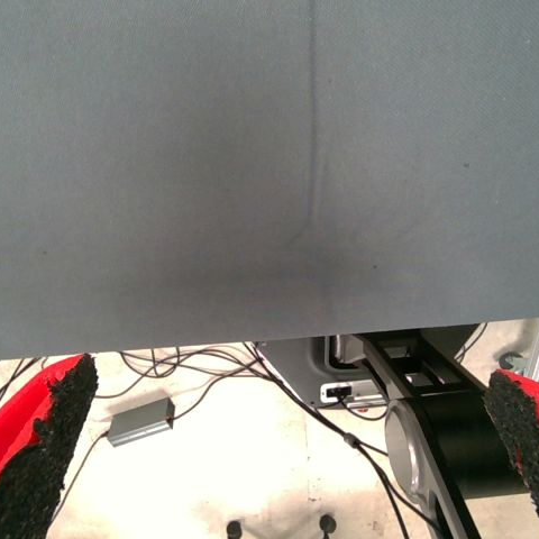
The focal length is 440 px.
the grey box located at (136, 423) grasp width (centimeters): 9
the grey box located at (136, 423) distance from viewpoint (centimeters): 139
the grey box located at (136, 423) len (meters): 0.23
